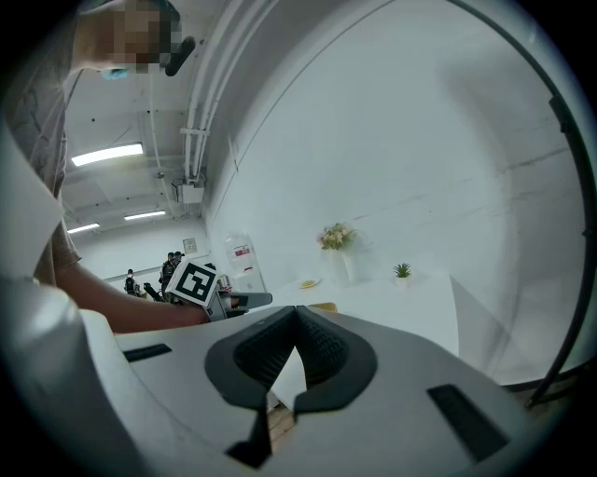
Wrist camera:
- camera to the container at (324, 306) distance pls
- Around 441 mm.
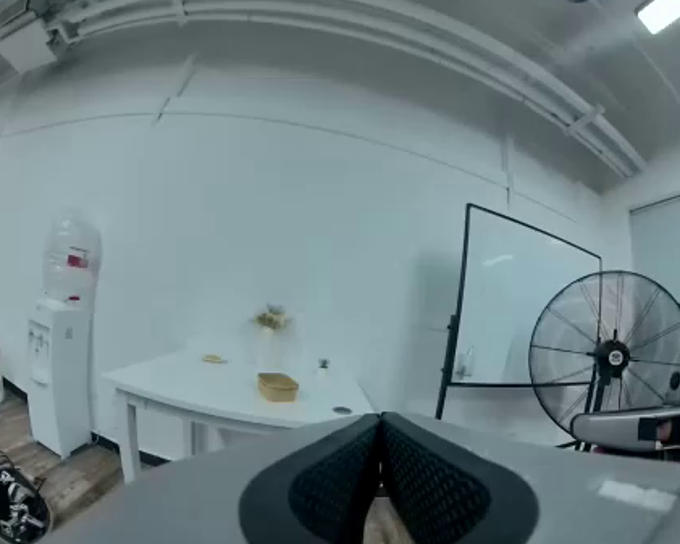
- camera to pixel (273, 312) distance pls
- Around 1197 mm.
